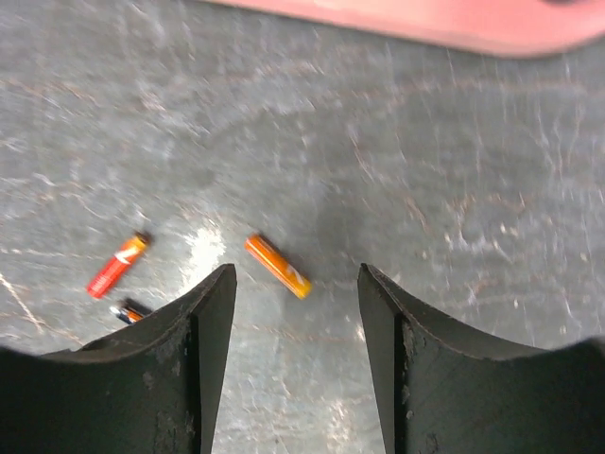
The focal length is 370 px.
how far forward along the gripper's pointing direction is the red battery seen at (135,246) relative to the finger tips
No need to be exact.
around 4 cm
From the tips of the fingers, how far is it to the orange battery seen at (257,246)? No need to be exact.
around 6 cm
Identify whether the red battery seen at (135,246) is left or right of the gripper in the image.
left
